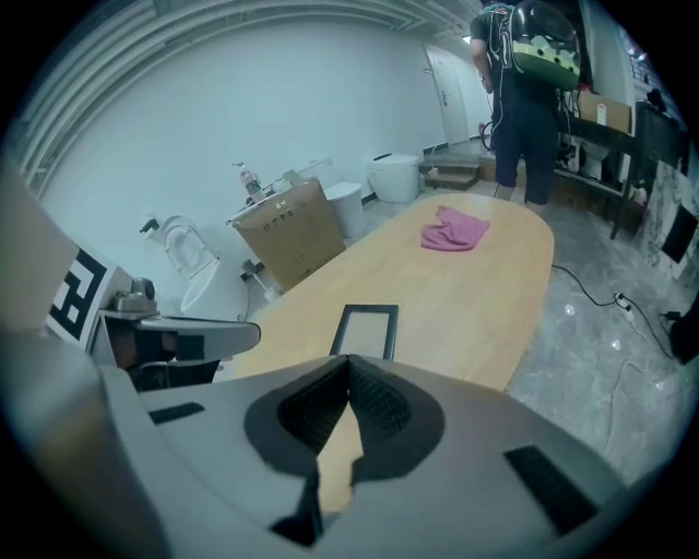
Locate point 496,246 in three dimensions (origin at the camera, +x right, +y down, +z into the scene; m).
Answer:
(0.365, -0.078, 0.323)

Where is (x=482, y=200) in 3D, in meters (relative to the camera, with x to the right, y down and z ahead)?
(0.494, -0.285, 0.478)

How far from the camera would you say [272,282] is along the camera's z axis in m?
1.493

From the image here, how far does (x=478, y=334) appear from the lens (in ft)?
0.717

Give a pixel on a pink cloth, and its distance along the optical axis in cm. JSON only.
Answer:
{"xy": [455, 232], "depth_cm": 37.5}

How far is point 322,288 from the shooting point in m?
0.430

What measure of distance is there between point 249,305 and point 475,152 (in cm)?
346.7

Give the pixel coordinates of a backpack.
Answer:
(544, 63)

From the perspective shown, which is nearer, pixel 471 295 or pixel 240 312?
pixel 471 295

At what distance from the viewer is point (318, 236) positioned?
1.045 metres

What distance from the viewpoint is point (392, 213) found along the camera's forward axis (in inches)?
63.90

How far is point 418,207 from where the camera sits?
56.9 centimetres

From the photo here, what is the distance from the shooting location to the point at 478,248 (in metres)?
0.339

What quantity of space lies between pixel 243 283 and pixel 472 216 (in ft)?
5.887

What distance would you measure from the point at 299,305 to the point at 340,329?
0.154 m

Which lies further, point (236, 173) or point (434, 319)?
point (236, 173)

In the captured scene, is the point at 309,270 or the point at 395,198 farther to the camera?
the point at 395,198

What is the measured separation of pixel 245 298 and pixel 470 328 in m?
1.633

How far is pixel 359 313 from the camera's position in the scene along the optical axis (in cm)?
32.4
